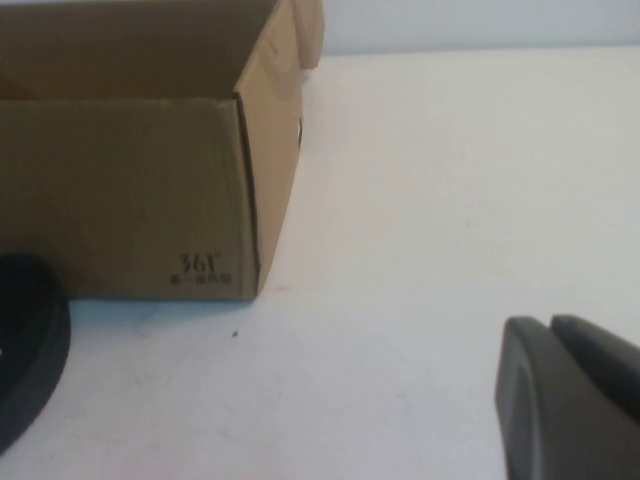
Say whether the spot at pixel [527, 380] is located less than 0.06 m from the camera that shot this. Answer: No.
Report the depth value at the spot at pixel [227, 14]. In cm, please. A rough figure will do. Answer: 49
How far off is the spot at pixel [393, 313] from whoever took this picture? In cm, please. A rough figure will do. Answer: 38
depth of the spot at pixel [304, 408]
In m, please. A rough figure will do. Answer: 0.32
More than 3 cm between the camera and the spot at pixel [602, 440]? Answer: Yes.
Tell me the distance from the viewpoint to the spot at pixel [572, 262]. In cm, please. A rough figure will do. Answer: 41
